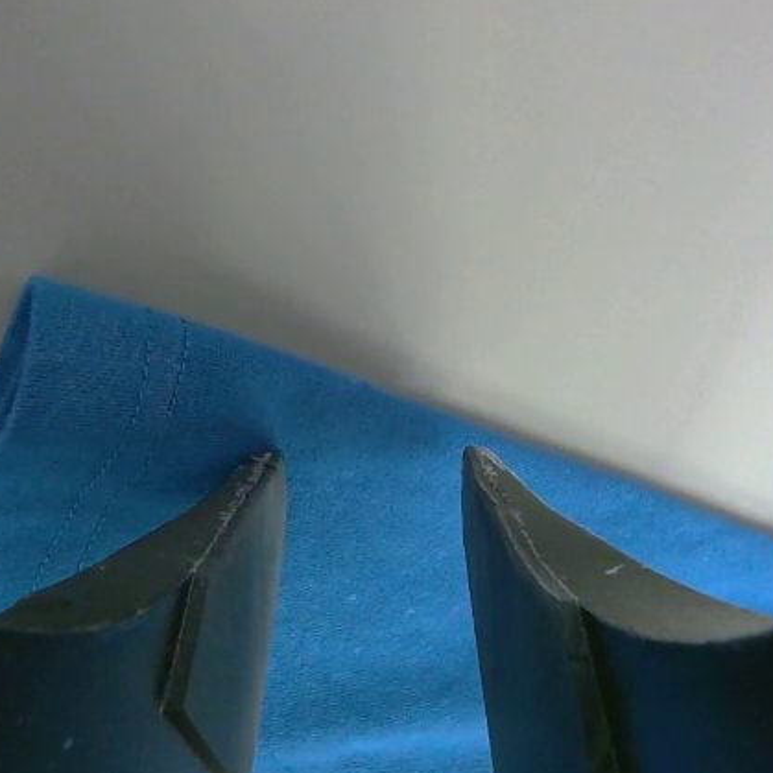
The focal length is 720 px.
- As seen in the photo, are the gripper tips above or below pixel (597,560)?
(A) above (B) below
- A
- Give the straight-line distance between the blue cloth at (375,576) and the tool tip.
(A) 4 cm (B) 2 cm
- A
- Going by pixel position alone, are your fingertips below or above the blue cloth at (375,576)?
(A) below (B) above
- B
